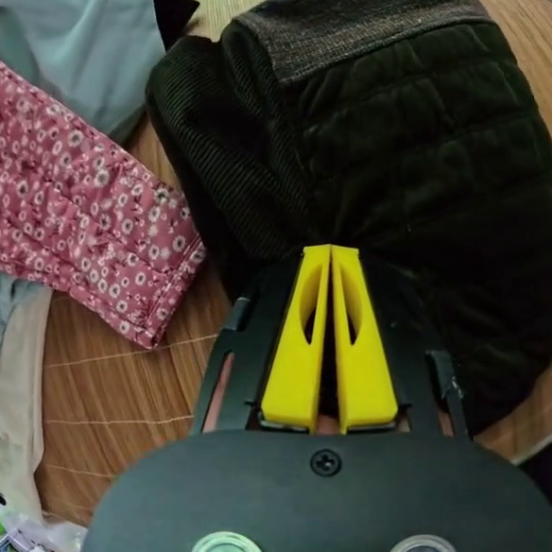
Q: Is point (364, 397) less than 40 mm out from the lens?
A. No B. Yes
A: A.
Q: What distance is point (459, 308) from the camera at?
A. 221 mm B. 367 mm C. 133 mm
A: C.
Q: Give me the direct distance from point (459, 308) to point (364, 397).
A. 223 mm B. 452 mm C. 110 mm D. 916 mm
A: C.
Q: what depth is point (495, 295) at
A. 58 mm B. 127 mm C. 278 mm
A: B.
Q: What's the range from the camera to point (284, 86)?
A. 143 mm B. 102 mm
A: A.
Q: Checking: how far is point (208, 113) from my camera right now?
A. 85 mm B. 143 mm C. 403 mm D. 240 mm
A: B.
